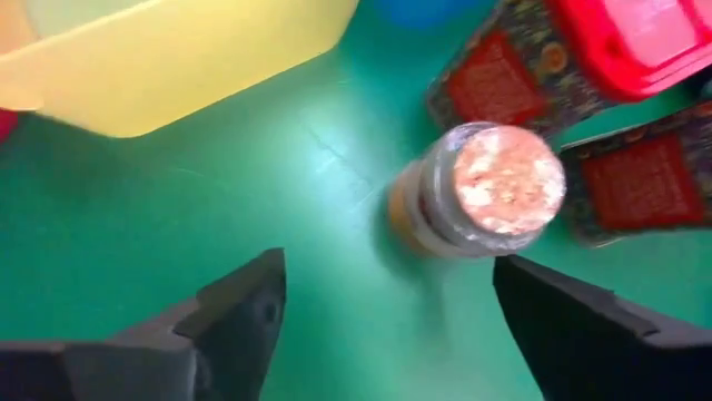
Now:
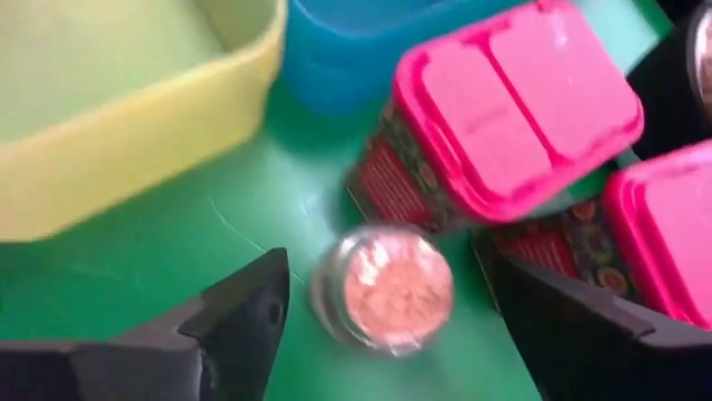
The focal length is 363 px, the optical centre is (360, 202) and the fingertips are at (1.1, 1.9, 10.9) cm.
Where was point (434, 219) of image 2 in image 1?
[547, 114]
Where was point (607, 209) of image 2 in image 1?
out of view
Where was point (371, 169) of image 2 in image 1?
[468, 71]
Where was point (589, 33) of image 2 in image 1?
out of view
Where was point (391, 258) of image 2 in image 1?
[505, 149]
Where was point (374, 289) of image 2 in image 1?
[486, 175]
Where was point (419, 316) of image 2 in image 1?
[523, 211]
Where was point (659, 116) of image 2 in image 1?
out of view
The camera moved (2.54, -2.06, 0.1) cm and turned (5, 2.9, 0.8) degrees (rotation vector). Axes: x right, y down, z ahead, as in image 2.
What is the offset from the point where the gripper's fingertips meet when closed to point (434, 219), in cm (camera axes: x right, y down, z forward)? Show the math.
Match in image 1: (547, 114)
Lens distortion: small
With the camera's turn undone = (547, 114) rotated by (-5, -2.9, -0.8) degrees = (520, 146)
Disparity in x = 520 - 434 = 86 px
Pixels from centre = 520 - 360 = 160 px
Depth = (focal length · move right - pixels from centre · move ahead) / disparity = (363 · 2.54 - 160 · 0.1) / 86 = (922.02 - 16) / 86 = 906.02 / 86 = 10.5 cm
Right of the camera = (x - centre x) · depth / focal length = (434 - 360) · 10.5 / 363 = 2.1 cm
Down from the camera = (y - centre y) · depth / focal length = (219 - 202) · 10.5 / 363 = 0.5 cm
From the fingertips = (right, down, depth) - fingertips = (2.1, 0.5, 10.5) - (1.1, 1.9, 10.9) = (1.0, -1.4, -0.4) cm
If I closed now, would that point be between the fingertips? maybe
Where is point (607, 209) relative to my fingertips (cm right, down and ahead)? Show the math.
Match in image 1: out of view, so can't triangulate
Depth ≈ 9.7 cm
Right of the camera = (x - centre x) · depth / focal length = (607 - 360) · 9.7 / 363 = 6.6 cm
Down from the camera = (y - centre y) · depth / focal length = (209 - 202) · 9.7 / 363 = 0.2 cm
From the fingertips = (right, down, depth) - fingertips = (6.6, 0.2, 9.7) - (1.1, 1.9, 10.9) = (5.5, -1.7, -1.2) cm
If I closed now, would that point be between the fingertips? no
